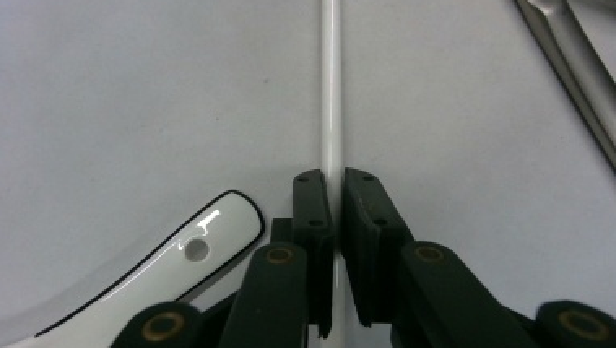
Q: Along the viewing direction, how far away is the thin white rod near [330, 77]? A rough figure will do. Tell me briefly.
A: 0.11 m, roughly.
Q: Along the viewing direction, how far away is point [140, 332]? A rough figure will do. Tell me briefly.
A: 0.05 m, roughly.
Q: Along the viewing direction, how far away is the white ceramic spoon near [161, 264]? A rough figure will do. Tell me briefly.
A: 0.10 m, roughly.
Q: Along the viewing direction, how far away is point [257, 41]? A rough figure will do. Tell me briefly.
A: 0.11 m, roughly.
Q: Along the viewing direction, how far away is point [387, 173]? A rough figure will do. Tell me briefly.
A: 0.11 m, roughly.
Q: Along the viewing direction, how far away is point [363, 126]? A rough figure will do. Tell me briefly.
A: 0.11 m, roughly.
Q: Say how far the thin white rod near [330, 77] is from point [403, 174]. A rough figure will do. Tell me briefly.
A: Around 0.04 m.
